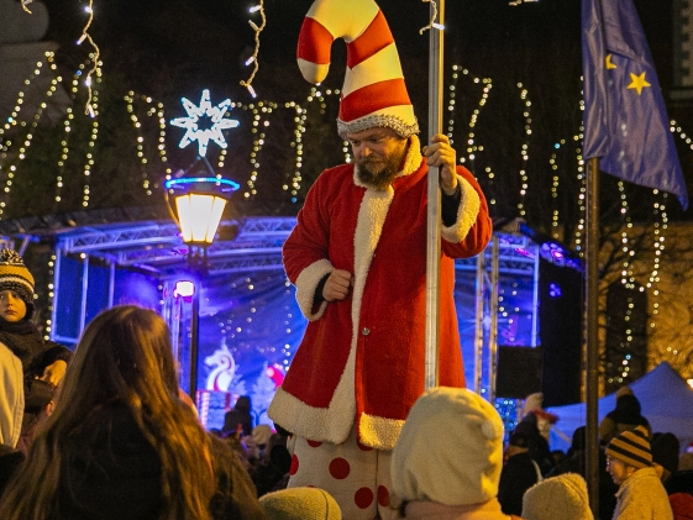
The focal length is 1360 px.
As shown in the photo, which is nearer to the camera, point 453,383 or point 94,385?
point 94,385

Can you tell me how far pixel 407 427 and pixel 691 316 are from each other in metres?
30.8

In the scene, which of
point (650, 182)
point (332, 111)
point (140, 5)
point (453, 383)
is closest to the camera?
point (453, 383)

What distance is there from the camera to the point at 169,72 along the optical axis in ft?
101

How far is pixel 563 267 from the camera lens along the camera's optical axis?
68.0ft

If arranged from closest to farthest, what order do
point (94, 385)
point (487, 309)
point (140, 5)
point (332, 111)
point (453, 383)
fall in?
point (94, 385), point (453, 383), point (487, 309), point (332, 111), point (140, 5)

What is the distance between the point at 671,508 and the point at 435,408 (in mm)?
4648

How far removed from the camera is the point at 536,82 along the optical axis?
26389mm

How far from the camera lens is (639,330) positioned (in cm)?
3159

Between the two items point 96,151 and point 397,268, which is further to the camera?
point 96,151

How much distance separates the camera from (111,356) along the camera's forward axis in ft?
10.7

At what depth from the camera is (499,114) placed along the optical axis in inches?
1026

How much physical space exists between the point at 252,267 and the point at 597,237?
13.7 m

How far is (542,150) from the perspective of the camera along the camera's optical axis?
85.0 feet

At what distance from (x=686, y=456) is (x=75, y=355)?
38.0ft

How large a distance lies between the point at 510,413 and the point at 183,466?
17.6 metres

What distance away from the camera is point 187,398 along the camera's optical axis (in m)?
3.37

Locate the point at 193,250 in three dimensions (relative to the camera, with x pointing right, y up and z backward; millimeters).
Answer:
(-1486, 96, -13139)

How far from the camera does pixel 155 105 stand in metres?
29.2

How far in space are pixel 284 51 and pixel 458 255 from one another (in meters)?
19.3

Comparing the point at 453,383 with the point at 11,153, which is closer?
the point at 453,383

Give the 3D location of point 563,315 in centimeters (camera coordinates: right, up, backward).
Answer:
(332, -85, -2071)

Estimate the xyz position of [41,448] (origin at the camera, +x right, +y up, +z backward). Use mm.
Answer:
(-712, -441, -3161)
